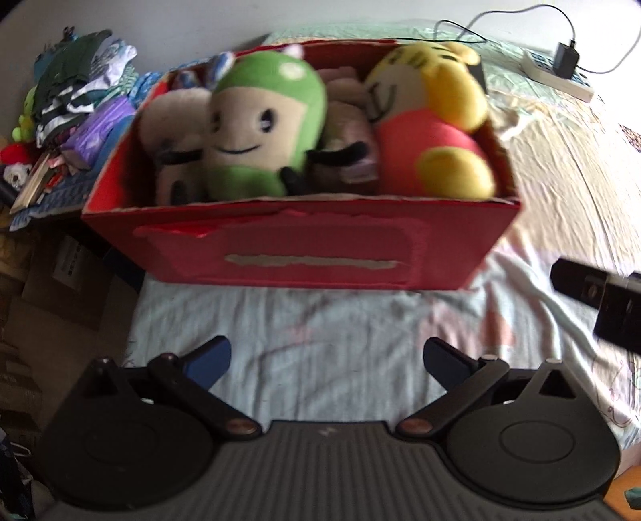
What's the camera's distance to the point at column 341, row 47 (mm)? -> 221 millimetres
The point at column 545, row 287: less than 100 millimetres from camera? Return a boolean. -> false
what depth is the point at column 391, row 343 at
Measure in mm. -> 239 millimetres
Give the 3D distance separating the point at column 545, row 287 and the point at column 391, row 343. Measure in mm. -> 169 millimetres
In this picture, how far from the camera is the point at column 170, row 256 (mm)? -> 217 millimetres
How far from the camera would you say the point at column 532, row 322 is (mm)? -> 230 millimetres
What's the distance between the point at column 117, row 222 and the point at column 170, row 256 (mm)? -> 56 millimetres
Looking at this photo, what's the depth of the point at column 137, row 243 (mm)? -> 199 millimetres
